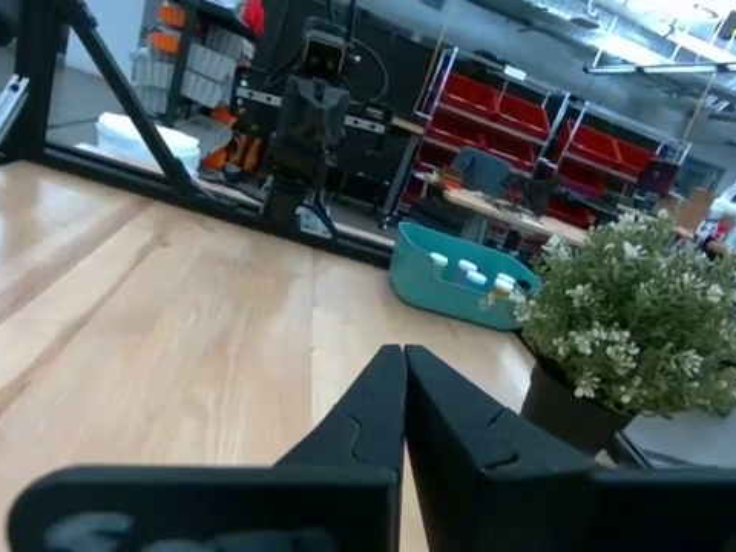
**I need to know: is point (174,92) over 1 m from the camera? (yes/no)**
yes

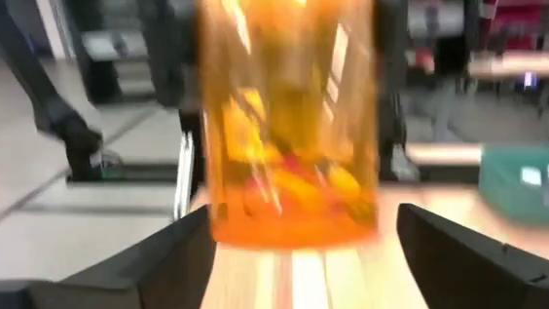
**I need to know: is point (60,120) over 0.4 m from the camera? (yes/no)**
yes

